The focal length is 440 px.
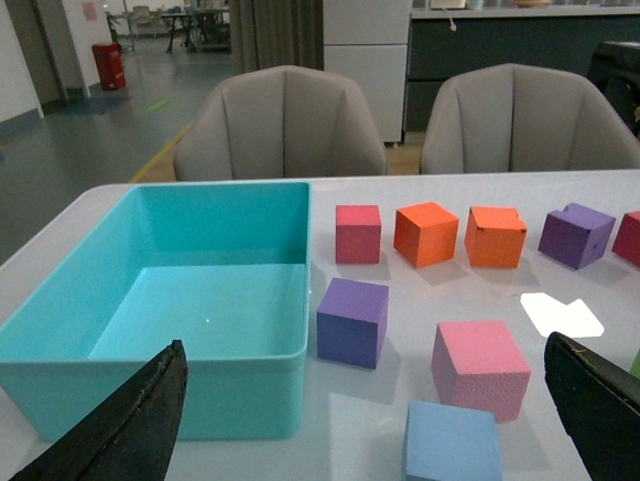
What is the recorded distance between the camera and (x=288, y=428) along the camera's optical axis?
1.150ft

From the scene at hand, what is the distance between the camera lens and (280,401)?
1.080ft

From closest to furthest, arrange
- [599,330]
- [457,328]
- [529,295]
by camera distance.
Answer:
1. [457,328]
2. [599,330]
3. [529,295]

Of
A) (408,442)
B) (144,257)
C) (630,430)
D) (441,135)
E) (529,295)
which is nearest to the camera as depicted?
(630,430)

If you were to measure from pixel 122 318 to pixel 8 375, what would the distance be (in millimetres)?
192

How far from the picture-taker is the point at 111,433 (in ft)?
0.230

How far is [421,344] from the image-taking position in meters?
0.458

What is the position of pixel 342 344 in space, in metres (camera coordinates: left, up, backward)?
(-0.021, -0.098, -0.416)

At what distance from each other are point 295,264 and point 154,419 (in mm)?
515

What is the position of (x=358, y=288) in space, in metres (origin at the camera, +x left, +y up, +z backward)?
(-0.038, -0.047, -0.433)

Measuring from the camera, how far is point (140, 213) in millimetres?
586

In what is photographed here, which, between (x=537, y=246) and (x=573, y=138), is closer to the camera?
(x=537, y=246)

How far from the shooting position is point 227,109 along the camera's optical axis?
1.051m

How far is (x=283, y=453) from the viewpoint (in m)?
0.349

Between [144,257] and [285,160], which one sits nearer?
[144,257]

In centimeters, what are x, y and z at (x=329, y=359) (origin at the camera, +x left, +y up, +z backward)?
(-1.0, -11.6, -43.2)

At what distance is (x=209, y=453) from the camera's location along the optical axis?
35.0cm

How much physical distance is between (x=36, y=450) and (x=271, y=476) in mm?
198

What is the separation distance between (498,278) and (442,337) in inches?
8.81

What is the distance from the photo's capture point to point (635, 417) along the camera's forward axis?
7.5 cm

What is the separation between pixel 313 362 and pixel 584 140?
896 millimetres

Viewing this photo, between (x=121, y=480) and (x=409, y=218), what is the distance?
0.527 m

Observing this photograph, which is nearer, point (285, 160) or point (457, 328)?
point (457, 328)
